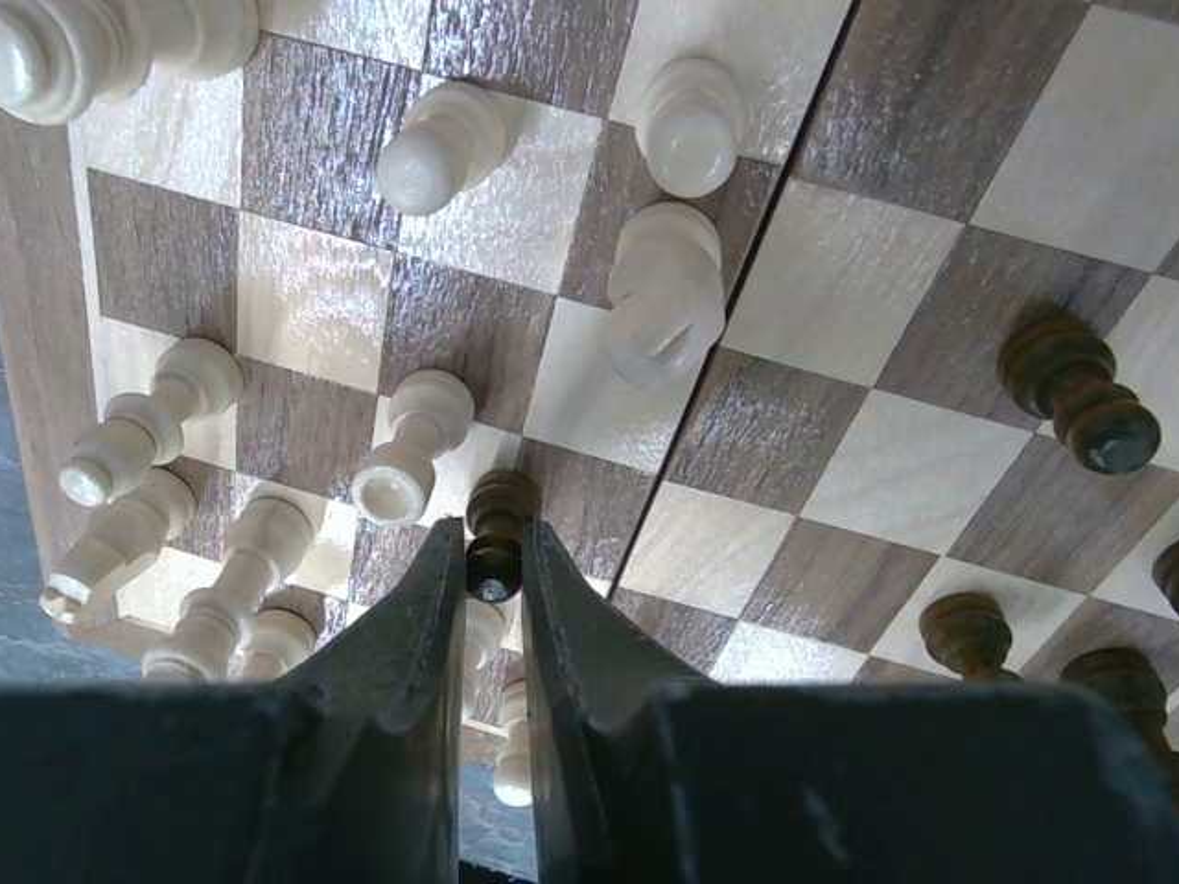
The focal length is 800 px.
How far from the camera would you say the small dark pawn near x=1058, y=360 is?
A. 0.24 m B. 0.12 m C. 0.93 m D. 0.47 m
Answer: B.
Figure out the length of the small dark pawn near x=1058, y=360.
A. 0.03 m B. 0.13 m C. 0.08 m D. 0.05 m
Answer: A.
